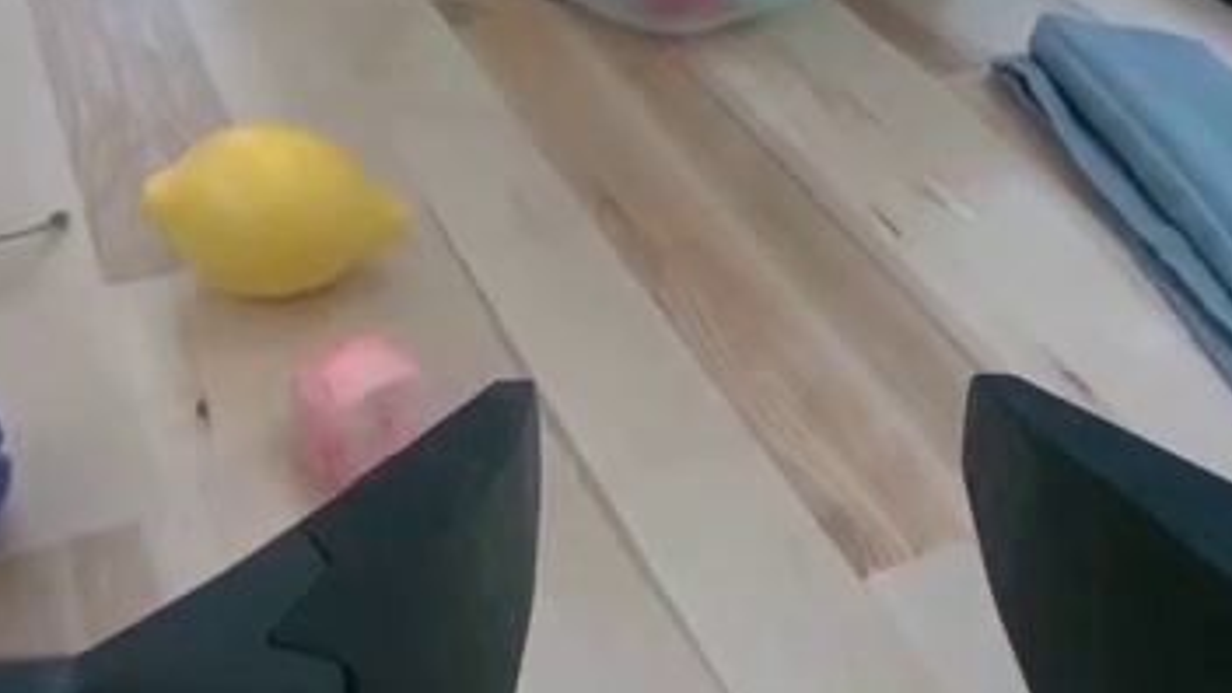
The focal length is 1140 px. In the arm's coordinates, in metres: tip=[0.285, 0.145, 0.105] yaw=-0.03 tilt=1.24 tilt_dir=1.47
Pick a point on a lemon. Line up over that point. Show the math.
Lemon: pixel (274, 215)
Going straight down, the gripper lands: below the picture
Gap right in the picture ≈ -0.080 m
Gap up in the picture ≈ 0.135 m
Picture right, in the arm's axes = (cos(yaw), sin(yaw)) = (cos(-0.03), sin(-0.03)) = (1.000, -0.030)
Picture up, in the arm's axes = (-sin(yaw), cos(yaw)) = (0.030, 1.000)
Move = gap right × picture right + gap up × picture up = -0.080 × (1.000, -0.030) + 0.135 × (0.030, 1.000) = (-0.076, 0.137) m
New position = tip + move = (0.285, 0.145) + (-0.076, 0.137) = (0.209, 0.282) m
Distance to move = √((-0.076)² + 0.137²) = 0.157 m
Lined up before the move (within 0.02 m)? 0.157 ≥ 0.02, so no
